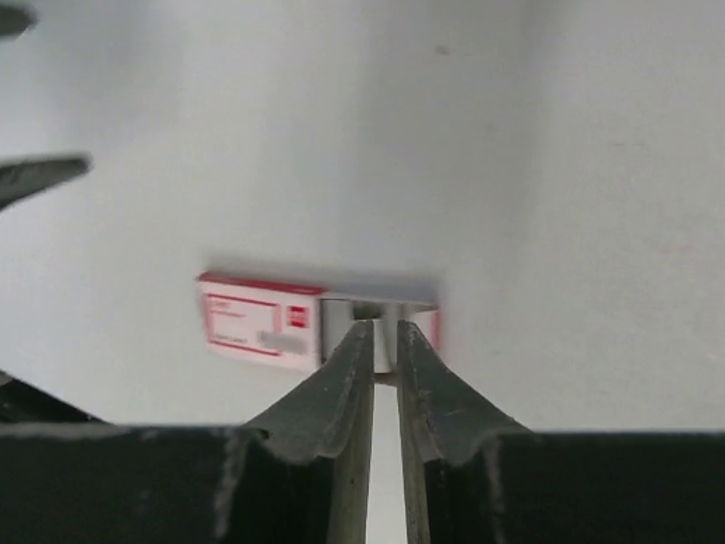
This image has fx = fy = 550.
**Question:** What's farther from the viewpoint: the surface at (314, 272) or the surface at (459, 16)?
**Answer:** the surface at (314, 272)

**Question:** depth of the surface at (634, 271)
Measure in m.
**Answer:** 0.198 meters

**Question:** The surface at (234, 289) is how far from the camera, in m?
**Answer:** 0.266 meters

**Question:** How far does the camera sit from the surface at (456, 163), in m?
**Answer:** 0.217 meters

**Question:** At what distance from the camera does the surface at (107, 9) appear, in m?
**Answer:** 0.266 meters

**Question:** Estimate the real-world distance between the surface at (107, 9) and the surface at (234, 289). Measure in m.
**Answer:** 0.148 meters

